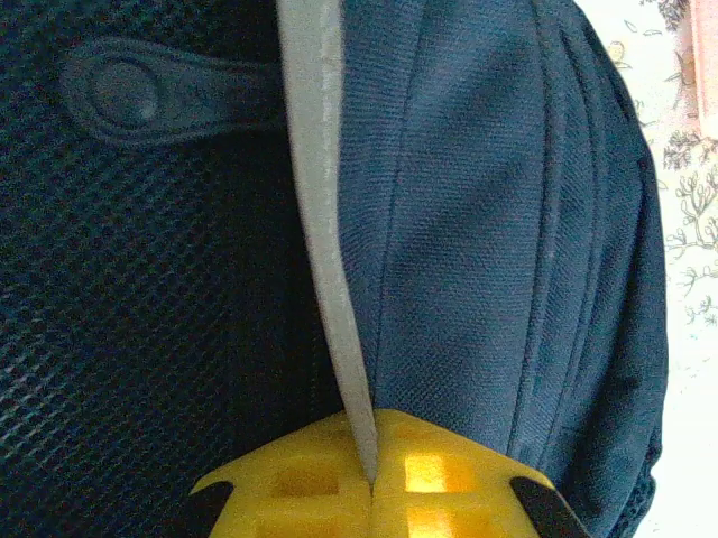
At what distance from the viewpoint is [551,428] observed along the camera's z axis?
121 mm

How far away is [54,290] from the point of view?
6.4cm

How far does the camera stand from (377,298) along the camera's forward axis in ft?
0.281

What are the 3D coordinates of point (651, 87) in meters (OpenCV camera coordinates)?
(0.122, -0.077, 0.182)

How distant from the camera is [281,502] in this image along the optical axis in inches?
2.34

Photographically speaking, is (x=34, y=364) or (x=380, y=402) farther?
(x=380, y=402)

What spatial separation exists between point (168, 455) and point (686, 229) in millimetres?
238

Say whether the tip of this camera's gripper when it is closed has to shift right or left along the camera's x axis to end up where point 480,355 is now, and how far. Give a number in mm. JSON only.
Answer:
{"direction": "right", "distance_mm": 24}

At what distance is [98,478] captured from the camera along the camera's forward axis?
0.071 meters

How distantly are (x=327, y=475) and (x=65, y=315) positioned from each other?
0.047 metres

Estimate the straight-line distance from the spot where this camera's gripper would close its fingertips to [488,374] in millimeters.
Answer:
29

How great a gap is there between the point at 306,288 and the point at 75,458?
0.046 m

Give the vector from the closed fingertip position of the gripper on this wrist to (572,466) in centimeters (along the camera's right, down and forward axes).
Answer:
(6.5, 2.8, 4.4)

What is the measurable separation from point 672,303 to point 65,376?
254mm

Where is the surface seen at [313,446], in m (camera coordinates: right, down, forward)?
(-0.008, 0.030, 0.074)

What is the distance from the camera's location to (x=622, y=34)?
171 mm

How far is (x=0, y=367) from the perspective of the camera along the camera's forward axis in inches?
2.47

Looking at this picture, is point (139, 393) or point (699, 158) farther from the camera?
point (699, 158)

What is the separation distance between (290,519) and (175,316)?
0.036 metres

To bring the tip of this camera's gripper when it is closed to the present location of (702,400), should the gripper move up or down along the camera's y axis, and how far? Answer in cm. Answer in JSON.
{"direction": "down", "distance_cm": 4.1}

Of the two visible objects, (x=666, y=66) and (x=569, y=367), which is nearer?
(x=569, y=367)

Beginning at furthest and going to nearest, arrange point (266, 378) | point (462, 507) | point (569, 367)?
1. point (569, 367)
2. point (266, 378)
3. point (462, 507)

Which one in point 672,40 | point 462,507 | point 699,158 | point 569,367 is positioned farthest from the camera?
point 699,158

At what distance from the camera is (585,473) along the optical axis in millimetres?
137

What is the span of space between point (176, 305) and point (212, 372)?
13 mm

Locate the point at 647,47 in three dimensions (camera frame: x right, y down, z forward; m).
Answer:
(0.117, -0.091, 0.177)

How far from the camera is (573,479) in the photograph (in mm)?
137
